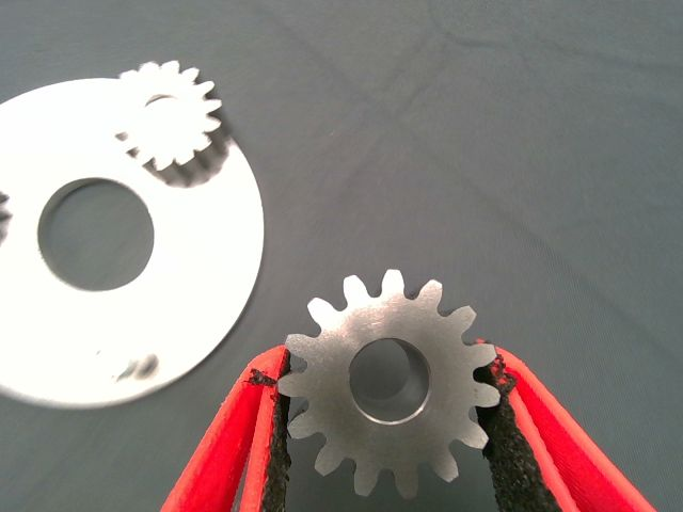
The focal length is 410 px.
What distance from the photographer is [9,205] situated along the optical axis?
0.173m

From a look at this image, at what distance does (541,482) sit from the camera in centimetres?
6.2

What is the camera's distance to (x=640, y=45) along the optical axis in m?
0.217

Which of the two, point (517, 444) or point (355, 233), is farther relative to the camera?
point (355, 233)

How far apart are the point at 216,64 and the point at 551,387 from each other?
222 mm

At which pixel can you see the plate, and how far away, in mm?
[220, 229], 181 mm

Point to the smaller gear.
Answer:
(388, 383)

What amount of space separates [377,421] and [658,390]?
194 millimetres

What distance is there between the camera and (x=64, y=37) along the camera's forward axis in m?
0.192

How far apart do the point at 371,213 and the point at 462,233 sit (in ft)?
0.148

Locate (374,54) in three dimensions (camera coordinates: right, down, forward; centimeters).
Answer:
(1.3, -9.8, 20.3)

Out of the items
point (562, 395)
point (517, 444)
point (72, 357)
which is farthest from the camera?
point (562, 395)

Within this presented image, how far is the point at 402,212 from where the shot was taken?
19.7 cm

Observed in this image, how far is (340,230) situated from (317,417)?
0.410 ft

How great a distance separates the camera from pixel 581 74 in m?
0.212

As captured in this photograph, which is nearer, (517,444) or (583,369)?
(517,444)

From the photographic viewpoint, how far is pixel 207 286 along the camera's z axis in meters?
0.178

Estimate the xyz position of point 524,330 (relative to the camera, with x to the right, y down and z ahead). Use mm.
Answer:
(84, 38, 195)

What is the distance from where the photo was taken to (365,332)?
7.8cm
